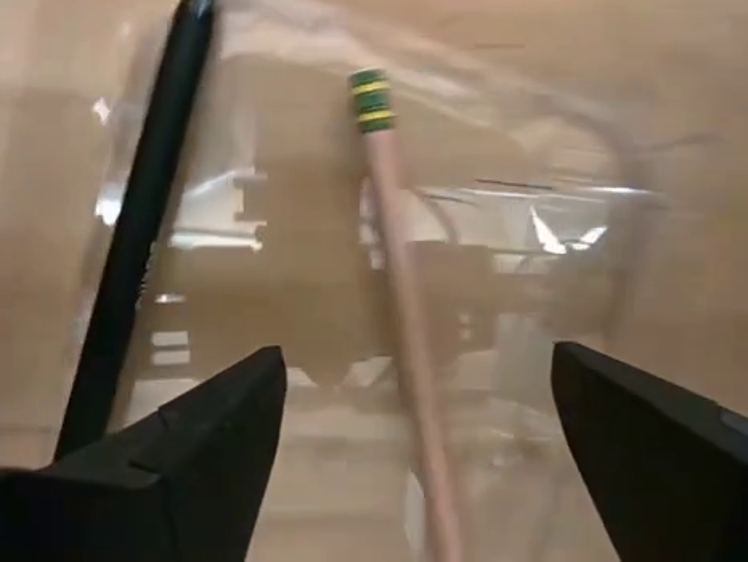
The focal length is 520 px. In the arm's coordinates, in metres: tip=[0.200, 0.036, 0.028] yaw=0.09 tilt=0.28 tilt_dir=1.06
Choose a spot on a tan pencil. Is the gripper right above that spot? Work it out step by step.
Tan pencil: pixel (413, 339)
Going straight down, the gripper lands at: (389, 327)
Gap right in the picture ≈ 0.007 m
Gap up in the picture ≈ -0.004 m
Picture right, in the arm's axes = (cos(yaw), sin(yaw)) = (cos(0.09), sin(0.09)) = (0.996, 0.090)
Picture up, in the arm's axes = (-sin(yaw), cos(yaw)) = (-0.090, 0.996)
Move = gap right × picture right + gap up × picture up = 0.007 × (0.996, 0.090) + (-0.004) × (-0.090, 0.996) = (0.007, -0.003) m
Goal = tip + move = (0.200, 0.036) + (0.007, -0.003) = (0.207, 0.033) m
Distance to move = √(0.007² + (-0.003)²) = 0.008 m
Lined up (within 0.02 m)? 0.008 < 0.02, so yes
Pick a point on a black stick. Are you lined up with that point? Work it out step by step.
Black stick: pixel (140, 241)
Going straight down, the gripper lands at: (389, 327)
Gap right in the picture ≈ -0.066 m
Gap up in the picture ≈ 0.026 m
Picture right, in the arm's axes = (cos(yaw), sin(yaw)) = (cos(0.09), sin(0.09)) = (0.996, 0.090)
Picture up, in the arm's axes = (-sin(yaw), cos(yaw)) = (-0.090, 0.996)
Move = gap right × picture right + gap up × picture up = -0.066 × (0.996, 0.090) + 0.026 × (-0.090, 0.996) = (-0.068, 0.020) m
Goal = tip + move = (0.200, 0.036) + (-0.068, 0.020) = (0.132, 0.056) m
Distance to move = √((-0.068)² + 0.020²) = 0.071 m
Lined up (within 0.02 m)? 0.071 ≥ 0.02, so no
